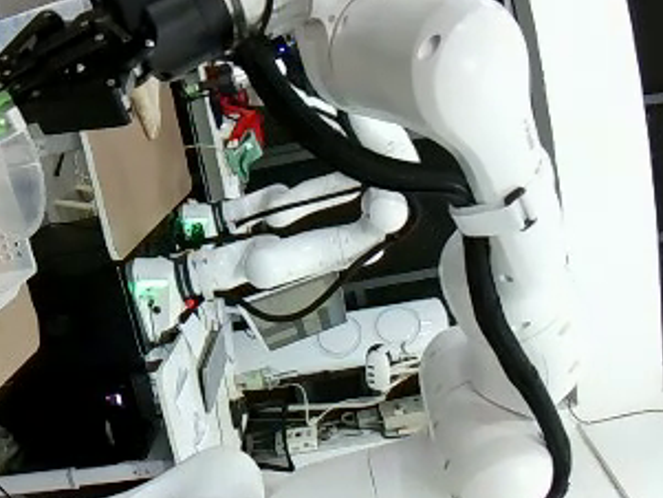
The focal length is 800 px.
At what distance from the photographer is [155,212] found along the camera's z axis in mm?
2282

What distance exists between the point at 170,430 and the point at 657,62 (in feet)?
13.486

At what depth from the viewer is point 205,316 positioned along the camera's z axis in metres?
2.482

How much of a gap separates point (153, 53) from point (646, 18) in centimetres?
492.3

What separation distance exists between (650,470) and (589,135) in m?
2.020

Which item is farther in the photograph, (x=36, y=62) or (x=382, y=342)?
(x=382, y=342)

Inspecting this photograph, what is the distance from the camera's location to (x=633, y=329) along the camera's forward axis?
4991mm

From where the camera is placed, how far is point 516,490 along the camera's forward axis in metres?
0.601

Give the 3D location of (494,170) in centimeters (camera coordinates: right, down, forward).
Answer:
(10.7, -5.2, 51.6)

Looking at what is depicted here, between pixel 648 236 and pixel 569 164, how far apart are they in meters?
0.715

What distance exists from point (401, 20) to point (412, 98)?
5.1 centimetres

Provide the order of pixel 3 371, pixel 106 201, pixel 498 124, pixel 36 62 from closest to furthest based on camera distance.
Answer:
pixel 36 62 < pixel 498 124 < pixel 3 371 < pixel 106 201

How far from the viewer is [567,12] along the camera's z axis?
4626mm

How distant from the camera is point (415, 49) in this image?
1.561 feet

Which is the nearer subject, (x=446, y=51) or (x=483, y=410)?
(x=446, y=51)

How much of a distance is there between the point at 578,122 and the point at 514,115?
14.863 feet

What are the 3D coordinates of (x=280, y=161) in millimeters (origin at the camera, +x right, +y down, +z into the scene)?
(-320, -565, 5140)

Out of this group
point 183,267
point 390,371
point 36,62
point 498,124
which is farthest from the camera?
point 390,371

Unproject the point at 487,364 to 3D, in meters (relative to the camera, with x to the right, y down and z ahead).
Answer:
(0.122, 0.087, 0.606)

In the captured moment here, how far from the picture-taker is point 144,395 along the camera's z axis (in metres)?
2.828

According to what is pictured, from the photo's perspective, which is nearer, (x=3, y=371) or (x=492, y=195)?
(x=492, y=195)

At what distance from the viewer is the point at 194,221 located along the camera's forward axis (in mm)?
2748

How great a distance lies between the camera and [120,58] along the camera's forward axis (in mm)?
454
